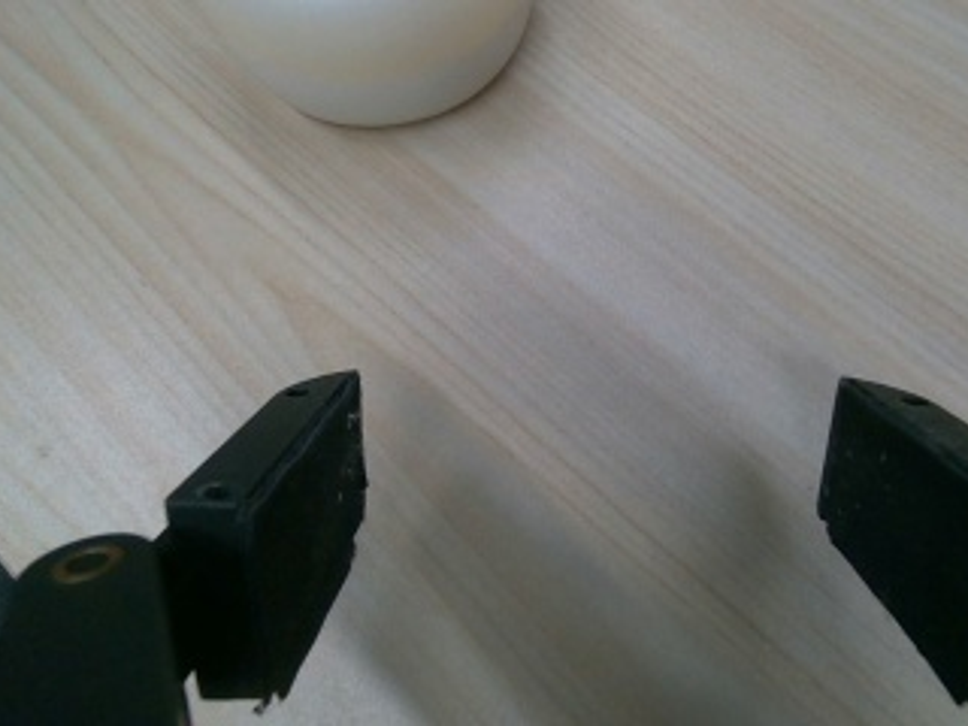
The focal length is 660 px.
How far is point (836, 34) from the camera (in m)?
0.141
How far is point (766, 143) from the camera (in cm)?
13.4
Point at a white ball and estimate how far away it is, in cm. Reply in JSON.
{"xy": [370, 62], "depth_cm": 11.3}
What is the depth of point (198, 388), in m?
0.123
